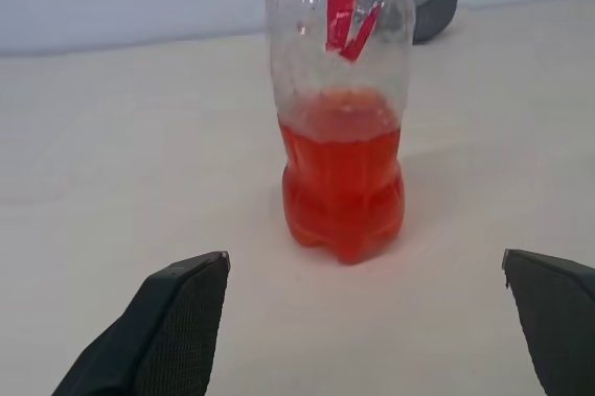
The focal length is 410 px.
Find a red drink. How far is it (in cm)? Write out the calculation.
Location: (342, 179)
Edges: (283, 179), (399, 173)
Apparent size = sqrt((399 - 283)**2 + (179 - 173)**2) = 116 px
True size ~ 5.6 cm
Distance = focal length * true size / apparent size = 410 * 5.6 / 116 = 19.8 cm
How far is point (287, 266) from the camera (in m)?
0.20
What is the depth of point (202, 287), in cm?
8.3
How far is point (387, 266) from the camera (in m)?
0.20
